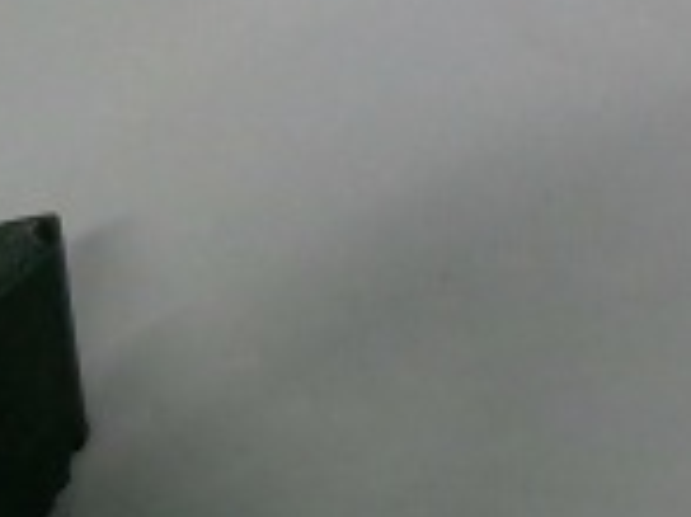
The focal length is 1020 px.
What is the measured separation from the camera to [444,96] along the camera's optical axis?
0.116m

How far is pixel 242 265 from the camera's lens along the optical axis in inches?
4.42

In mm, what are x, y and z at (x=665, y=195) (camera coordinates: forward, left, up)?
(109, -35, 7)

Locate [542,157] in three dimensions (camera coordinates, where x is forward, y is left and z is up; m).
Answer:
(0.112, -0.022, 0.011)

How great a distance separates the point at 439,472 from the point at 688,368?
0.090 ft

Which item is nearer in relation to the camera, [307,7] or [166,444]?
[166,444]

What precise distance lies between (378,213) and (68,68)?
0.042m

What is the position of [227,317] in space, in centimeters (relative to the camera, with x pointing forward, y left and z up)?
(11.0, 1.2, -0.6)

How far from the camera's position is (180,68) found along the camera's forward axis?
0.122 m

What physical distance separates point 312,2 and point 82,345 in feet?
0.161

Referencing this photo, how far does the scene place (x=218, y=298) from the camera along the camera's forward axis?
111mm

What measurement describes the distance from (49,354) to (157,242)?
1.18 inches

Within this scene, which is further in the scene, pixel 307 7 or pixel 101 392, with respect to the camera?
pixel 307 7

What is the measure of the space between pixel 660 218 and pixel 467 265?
2.2cm

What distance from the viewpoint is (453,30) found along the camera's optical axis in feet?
0.392

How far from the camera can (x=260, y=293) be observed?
11.1 cm

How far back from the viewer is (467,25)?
12.0 centimetres

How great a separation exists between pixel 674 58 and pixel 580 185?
0.066ft

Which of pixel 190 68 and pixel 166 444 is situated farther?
pixel 190 68

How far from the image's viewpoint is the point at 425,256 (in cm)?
11.0

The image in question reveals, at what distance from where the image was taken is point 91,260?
0.371 feet
